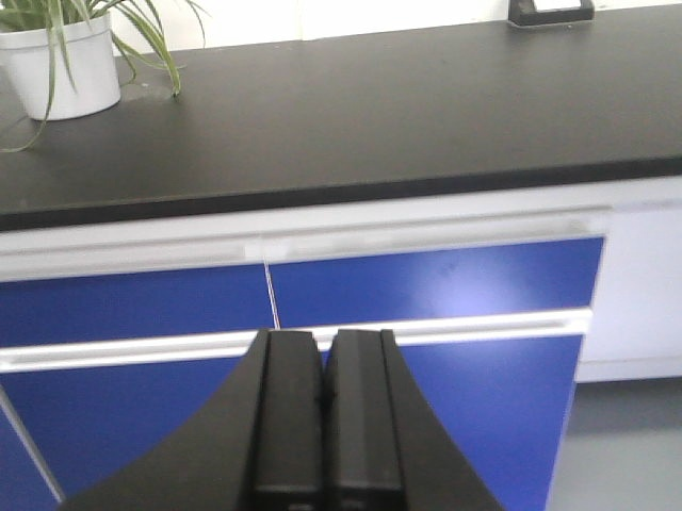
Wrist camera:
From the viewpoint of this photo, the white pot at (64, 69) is 71.3 centimeters away.
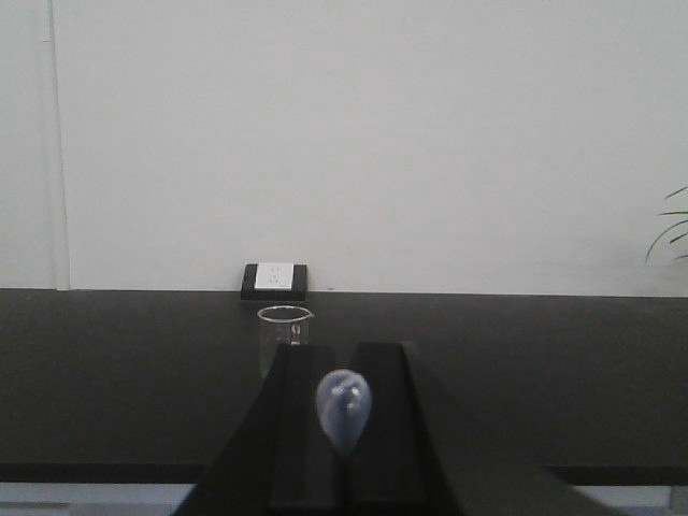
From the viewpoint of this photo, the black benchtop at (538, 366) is 82.0 centimeters away.
